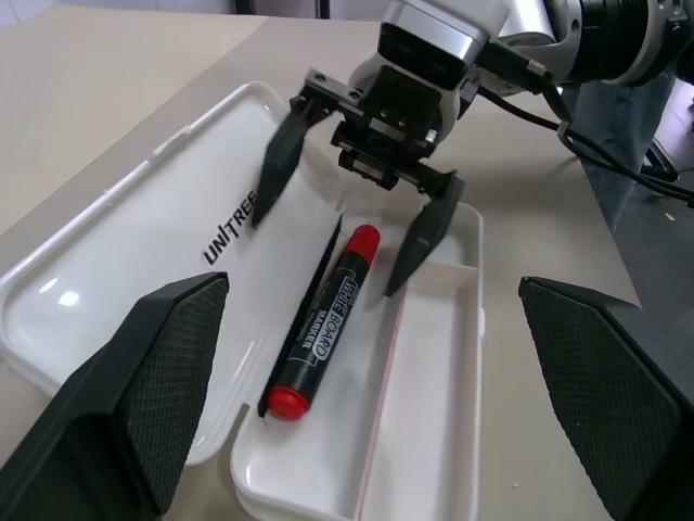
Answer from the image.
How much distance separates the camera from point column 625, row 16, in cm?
23.8
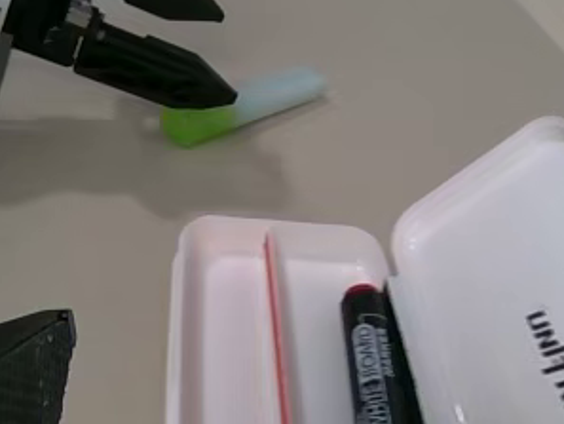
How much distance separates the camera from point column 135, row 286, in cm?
31.2
